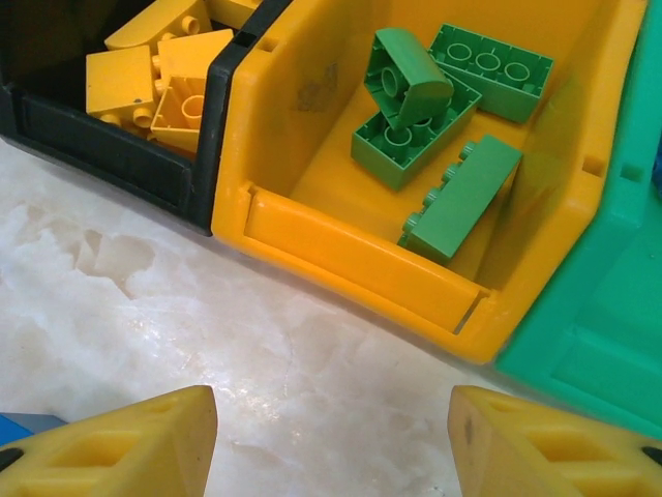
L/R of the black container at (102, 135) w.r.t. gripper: left
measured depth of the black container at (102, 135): 17.3 centimeters
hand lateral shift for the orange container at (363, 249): right: 1.2 centimeters
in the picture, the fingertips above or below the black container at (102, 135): below
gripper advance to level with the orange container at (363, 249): 6.7 centimeters
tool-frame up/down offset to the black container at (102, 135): up: 4.3 centimeters
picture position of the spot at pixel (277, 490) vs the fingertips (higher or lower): lower
